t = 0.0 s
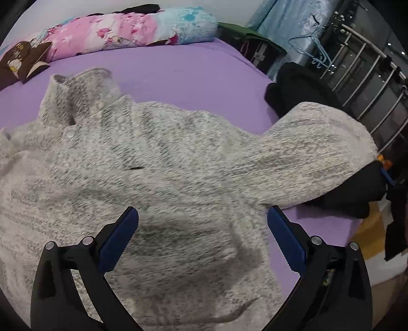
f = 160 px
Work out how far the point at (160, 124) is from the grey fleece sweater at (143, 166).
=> approximately 8.7 cm
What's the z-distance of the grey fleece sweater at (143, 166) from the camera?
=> approximately 20.9 cm
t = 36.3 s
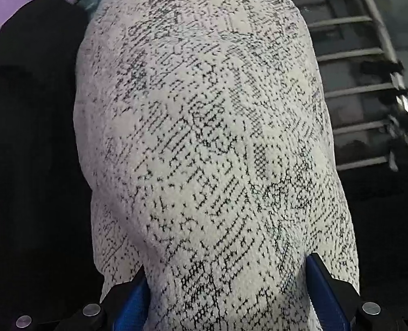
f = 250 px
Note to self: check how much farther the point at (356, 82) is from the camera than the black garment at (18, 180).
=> approximately 92.9 cm
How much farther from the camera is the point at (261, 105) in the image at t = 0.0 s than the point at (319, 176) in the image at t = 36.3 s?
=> 31.2 cm
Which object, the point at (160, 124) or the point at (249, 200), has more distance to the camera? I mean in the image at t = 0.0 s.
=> the point at (160, 124)
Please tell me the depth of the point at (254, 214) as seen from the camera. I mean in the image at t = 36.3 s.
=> approximately 9.2 cm
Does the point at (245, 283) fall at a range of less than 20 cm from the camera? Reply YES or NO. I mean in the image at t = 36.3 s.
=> YES
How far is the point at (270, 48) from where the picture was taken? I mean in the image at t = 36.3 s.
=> approximately 12.8 cm
